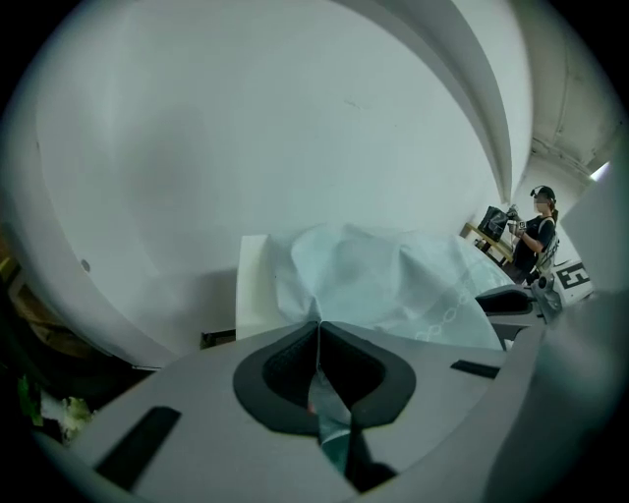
How far into the scene is the spot at 361,199, counting from the camera? -> Roughly 482 mm
Work out how far the spot at 300,128 is from the camera's viewpoint. -> Roughly 286 mm
Camera distance of the spot at 284,221? -> Roughly 430 mm
Guess how far the spot at 230,236 is from the lens. -> Roughly 389 mm
What distance is the spot at 355,213 from the camera at? -> Roughly 510 mm
